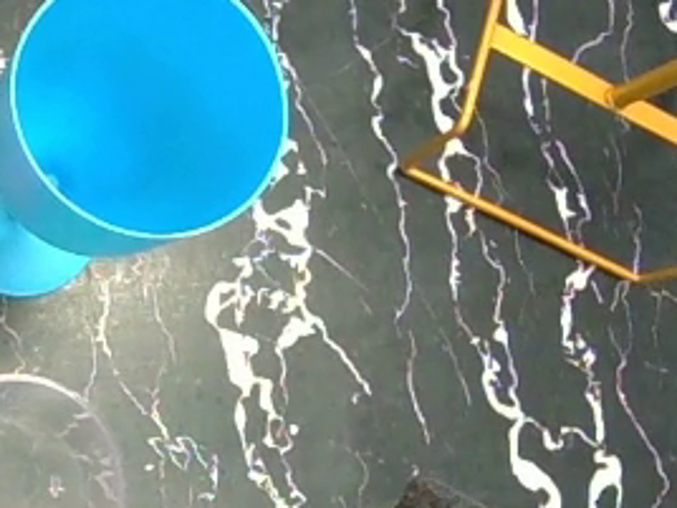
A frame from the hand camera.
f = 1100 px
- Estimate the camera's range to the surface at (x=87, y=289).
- 46.8 cm
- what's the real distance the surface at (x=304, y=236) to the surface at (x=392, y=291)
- 5.3 cm
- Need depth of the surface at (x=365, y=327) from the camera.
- 53.3 cm
